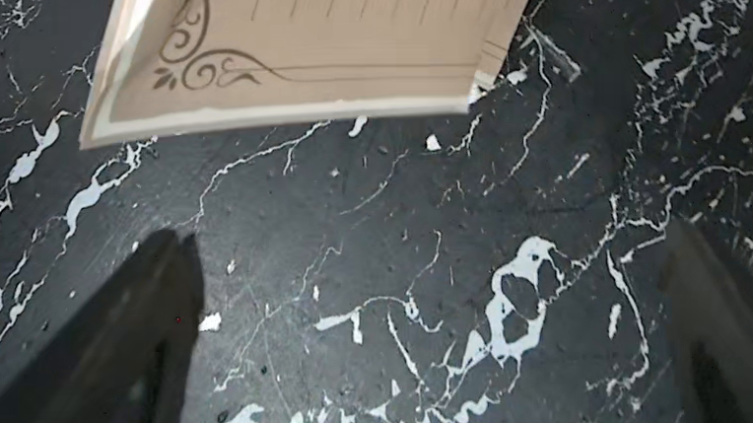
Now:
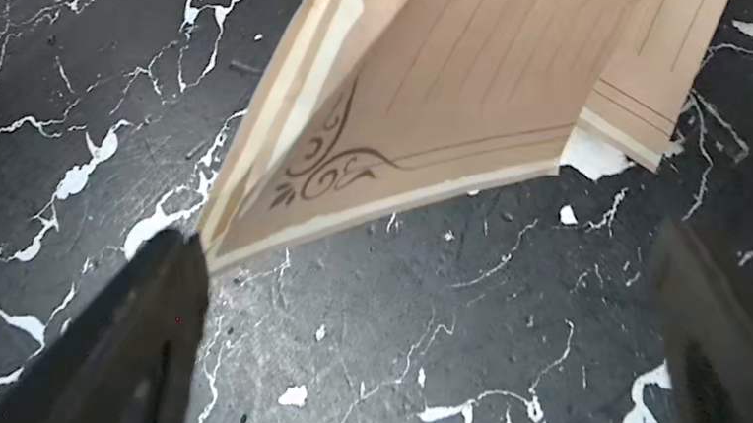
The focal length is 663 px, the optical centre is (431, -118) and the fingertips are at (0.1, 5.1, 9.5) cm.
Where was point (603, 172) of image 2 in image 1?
[461, 103]
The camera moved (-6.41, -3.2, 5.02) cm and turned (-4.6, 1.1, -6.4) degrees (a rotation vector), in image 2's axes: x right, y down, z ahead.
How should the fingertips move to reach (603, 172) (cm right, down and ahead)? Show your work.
Match in image 1: (461, 103)
Lens distortion: small
With the camera's turn undone = (461, 103) rotated by (4.6, -1.1, 6.4) degrees = (426, 47)
Disparity in x = 426 - 603 = -177 px
Pixels from centre = 426 - 431 = -5 px
Depth = (focal length · move right - pixels from centre · move ahead) / disparity = (663 · (-6.41) - (-5) · 5.02) / (-177) = (-4249.83 - (-25.1)) / (-177) = -4224.73 / (-177) = 23.9 cm
Right of the camera ≈ 6.2 cm
Down from the camera ≈ 9.7 cm
From the fingertips = (right, down, depth) - fingertips = (6.2, 9.7, 23.9) - (0.1, 5.1, 9.5) = (6.1, 4.6, 14.4) cm
Between the fingers? no
